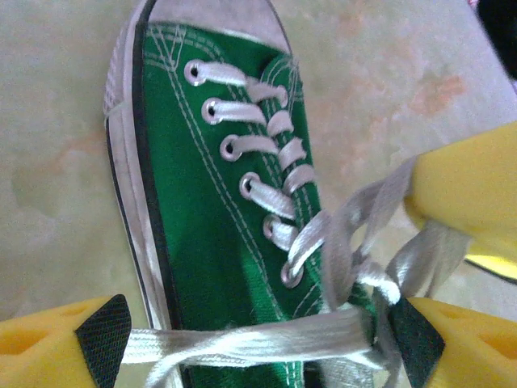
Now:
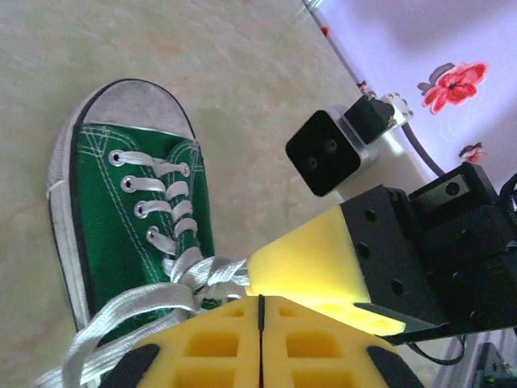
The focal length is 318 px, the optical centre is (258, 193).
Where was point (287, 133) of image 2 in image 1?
[387, 56]
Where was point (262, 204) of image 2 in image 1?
[360, 146]
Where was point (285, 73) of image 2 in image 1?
out of view
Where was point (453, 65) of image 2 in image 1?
out of view
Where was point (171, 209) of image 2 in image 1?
[278, 150]
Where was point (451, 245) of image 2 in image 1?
out of view
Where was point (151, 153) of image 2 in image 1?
[242, 69]
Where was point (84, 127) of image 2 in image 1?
[150, 26]
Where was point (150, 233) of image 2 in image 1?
[246, 182]
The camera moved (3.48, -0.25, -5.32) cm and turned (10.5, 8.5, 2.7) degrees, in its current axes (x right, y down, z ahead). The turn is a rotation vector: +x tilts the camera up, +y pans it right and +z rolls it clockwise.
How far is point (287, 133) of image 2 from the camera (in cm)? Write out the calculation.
Same point in image 1: (387, 56)
Lens distortion: small
With the camera's turn undone = (387, 56) rotated by (-10.5, -8.5, -2.7) degrees = (325, 121)
Shift in x = 325 - 287 = 38 px
Pixels from centre = 325 - 258 = 67 px
Depth = (focal length × move right - pixels from centre × move ahead) / shift = (318 × 3.48 - 67 × (-5.32)) / 38 = (1106.64 - (-356.44)) / 38 = 1463.08 / 38 = 38.5 cm
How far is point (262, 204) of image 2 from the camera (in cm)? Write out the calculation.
Same point in image 1: (360, 146)
Lens distortion: small
With the camera's turn undone = (360, 146) rotated by (-10.5, -8.5, -2.7) degrees = (308, 202)
Shift in x = 308 - 262 = 46 px
Pixels from centre = 308 - 258 = 50 px
Depth = (focal length × move right - pixels from centre × move ahead) / shift = (318 × 3.48 - 50 × (-5.32)) / 46 = (1106.64 - (-266)) / 46 = 1372.64 / 46 = 29.8 cm
